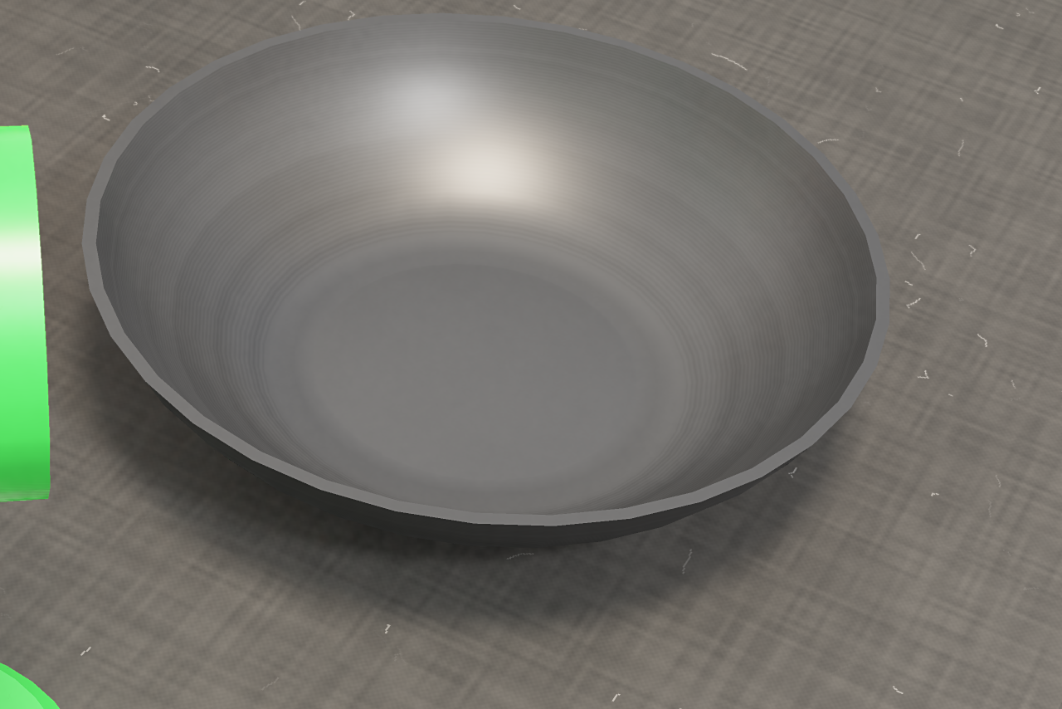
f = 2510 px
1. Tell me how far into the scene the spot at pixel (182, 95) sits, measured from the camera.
58.5 centimetres
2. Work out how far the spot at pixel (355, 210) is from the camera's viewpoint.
61.0 centimetres
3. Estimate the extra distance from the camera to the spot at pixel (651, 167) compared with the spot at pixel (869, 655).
8.6 centimetres
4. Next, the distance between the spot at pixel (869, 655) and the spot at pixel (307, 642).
11.8 centimetres
